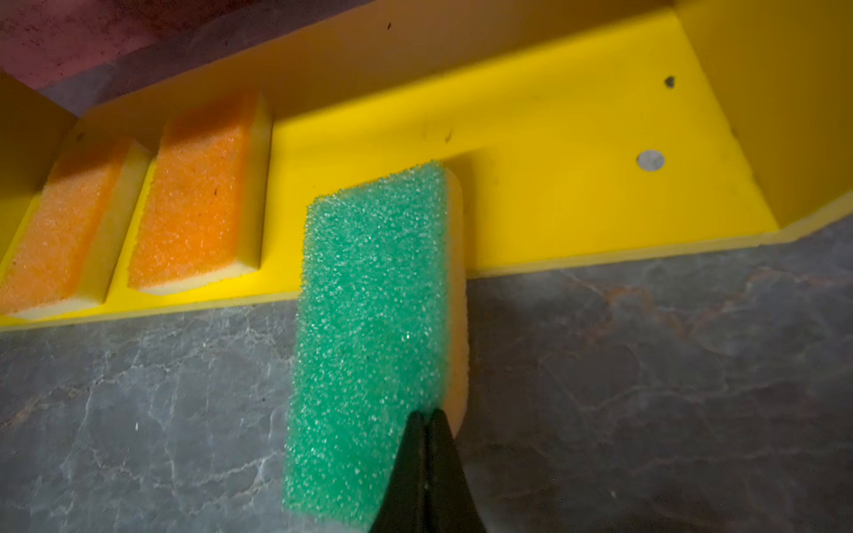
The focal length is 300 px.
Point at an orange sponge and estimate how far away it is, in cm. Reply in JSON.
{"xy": [202, 215], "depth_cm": 16.1}
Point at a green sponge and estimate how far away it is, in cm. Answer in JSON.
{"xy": [383, 323], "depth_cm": 10.6}
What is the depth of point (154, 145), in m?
0.23
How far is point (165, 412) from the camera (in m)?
0.17
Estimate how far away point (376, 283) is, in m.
0.11
